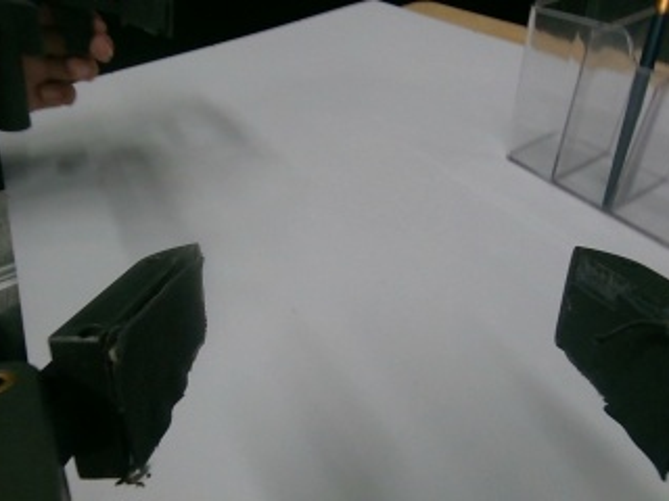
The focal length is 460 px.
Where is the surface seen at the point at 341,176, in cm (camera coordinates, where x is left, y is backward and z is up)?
(-0.5, -32.9, 5.4)

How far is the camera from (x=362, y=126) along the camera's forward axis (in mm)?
379

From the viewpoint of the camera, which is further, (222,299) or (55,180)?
(55,180)

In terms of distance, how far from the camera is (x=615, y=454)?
0.173 meters

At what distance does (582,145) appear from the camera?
0.878ft

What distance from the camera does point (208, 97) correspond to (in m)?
0.451

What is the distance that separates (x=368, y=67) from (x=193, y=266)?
1.409ft

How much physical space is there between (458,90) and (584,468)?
0.333 metres

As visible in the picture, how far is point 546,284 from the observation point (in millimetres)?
237

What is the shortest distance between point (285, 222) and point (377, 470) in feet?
0.543

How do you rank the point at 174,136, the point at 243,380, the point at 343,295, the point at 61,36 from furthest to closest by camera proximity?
the point at 174,136 > the point at 61,36 > the point at 343,295 > the point at 243,380

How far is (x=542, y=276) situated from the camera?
9.53 inches

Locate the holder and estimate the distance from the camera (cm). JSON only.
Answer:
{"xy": [647, 126], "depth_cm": 22.9}

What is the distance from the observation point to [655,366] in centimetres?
7.0

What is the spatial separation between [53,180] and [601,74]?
38.8cm

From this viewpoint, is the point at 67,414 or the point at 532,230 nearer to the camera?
the point at 67,414

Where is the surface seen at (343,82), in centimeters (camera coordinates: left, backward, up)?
(-0.9, -44.7, 16.6)

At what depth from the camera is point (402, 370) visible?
0.209m
